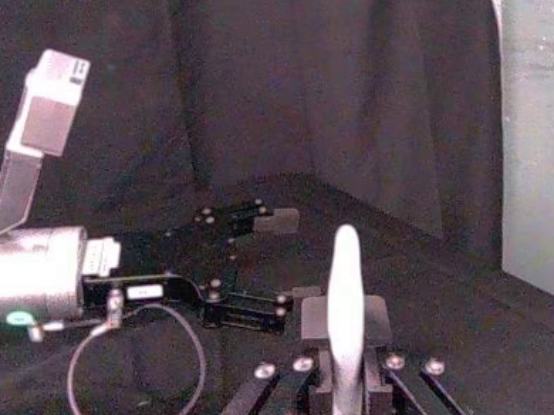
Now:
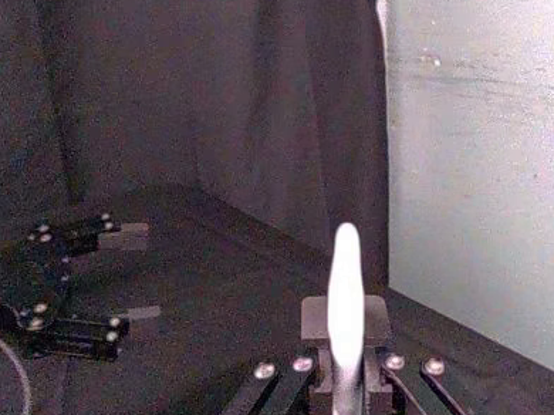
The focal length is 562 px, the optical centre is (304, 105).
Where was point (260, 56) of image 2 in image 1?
[373, 47]
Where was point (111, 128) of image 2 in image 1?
[233, 119]
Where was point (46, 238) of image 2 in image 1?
[210, 219]
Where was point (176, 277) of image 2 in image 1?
[307, 261]
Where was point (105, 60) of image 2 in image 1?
[228, 54]
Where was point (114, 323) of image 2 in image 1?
[281, 300]
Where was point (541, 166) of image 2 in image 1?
out of view
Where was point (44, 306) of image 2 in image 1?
[218, 281]
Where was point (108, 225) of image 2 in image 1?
[262, 209]
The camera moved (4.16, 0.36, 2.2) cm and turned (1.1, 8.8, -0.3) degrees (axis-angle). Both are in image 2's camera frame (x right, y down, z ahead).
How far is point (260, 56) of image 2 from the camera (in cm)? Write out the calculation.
Match in image 1: (373, 47)
Lens distortion: small
With the camera's turn undone = (373, 47) rotated by (-1.1, -8.8, 0.3) degrees = (287, 58)
Parallax in x = 287 - 260 = 27 px
Pixels from centre = 287 - 304 = -17 px
Depth = (focal length * move right - pixels from centre * move ahead) / parallax = (562 * 4.16 - (-17) * 2.2) / 27 = (2337.92 - (-37.4)) / 27 = 2375.32 / 27 = 88.0 cm
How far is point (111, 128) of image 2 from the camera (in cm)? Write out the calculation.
Match in image 1: (233, 119)
Lens distortion: small
With the camera's turn undone = (233, 119) rotated by (-1.1, -8.8, 0.3) degrees = (143, 130)
Parallax in x = 143 - 111 = 32 px
Pixels from centre = 143 - 304 = -161 px
Depth = (focal length * move right - pixels from centre * move ahead) / parallax = (562 * 4.16 - (-161) * 2.2) / 32 = (2337.92 - (-354.2)) / 32 = 2692.12 / 32 = 84.1 cm
